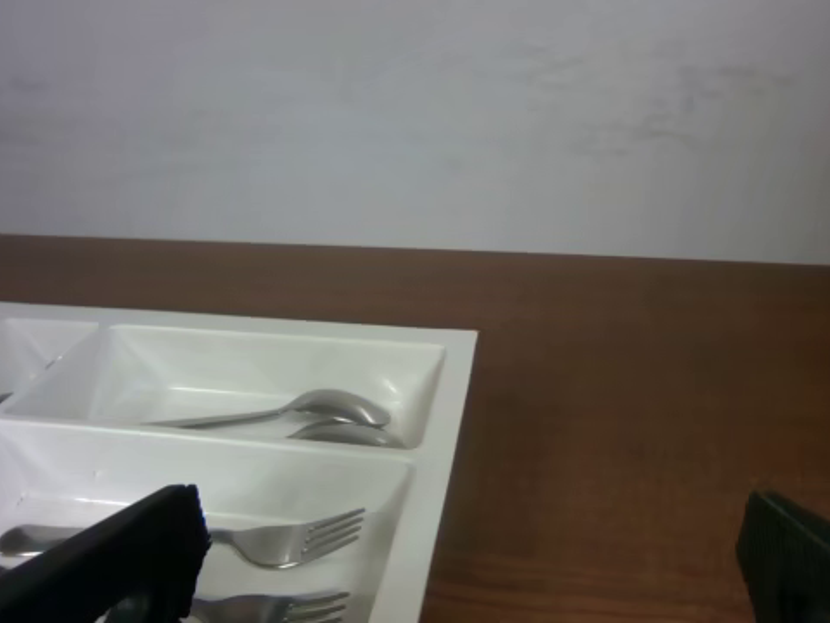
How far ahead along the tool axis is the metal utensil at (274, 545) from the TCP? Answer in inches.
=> ~5.3 inches
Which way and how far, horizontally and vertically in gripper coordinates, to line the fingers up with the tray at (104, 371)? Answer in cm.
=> 25.2 centimeters left / 12.7 centimeters down
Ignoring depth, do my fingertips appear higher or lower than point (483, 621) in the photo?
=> higher
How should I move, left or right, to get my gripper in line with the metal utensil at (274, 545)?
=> left
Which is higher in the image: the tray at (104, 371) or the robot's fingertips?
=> the tray at (104, 371)
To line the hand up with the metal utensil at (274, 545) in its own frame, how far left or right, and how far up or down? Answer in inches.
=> 3.9 inches left / 6.1 inches down
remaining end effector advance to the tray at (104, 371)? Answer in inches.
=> ~10.2 inches
